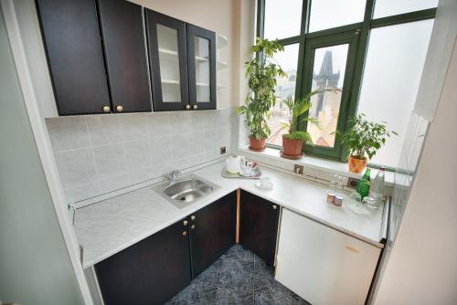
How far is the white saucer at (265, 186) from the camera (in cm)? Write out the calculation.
Edges: (254, 184), (273, 187)
True size ~ 16.2 cm
Size in the image = sqrt((273 - 254)**2 + (187 - 184)**2) = 19 px
Focal length ~ 180 px
Depth = focal length * true size / size in the image = 180 * 16.2 / 19 = 153.5 cm
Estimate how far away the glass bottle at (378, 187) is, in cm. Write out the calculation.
Edges: (381, 167), (376, 206)
True size ~ 28.7 cm
Size in the image = sqrt((381 - 376)**2 + (206 - 167)**2) = 39 px
Depth = focal length * true size / size in the image = 180 * 28.7 / 39 = 132.5 cm
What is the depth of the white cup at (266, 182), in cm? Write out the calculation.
Edges: (259, 183), (272, 183)
True size ~ 11.5 cm
Size in the image = 272 - 259 = 13 px
Depth = focal length * true size / size in the image = 180 * 11.5 / 13 = 159.2 cm
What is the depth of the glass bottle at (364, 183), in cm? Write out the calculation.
Edges: (367, 168), (361, 199)
True size ~ 24.0 cm
Size in the image = sqrt((367 - 361)**2 + (199 - 168)**2) = 32 px
Depth = focal length * true size / size in the image = 180 * 24.0 / 32 = 135.0 cm
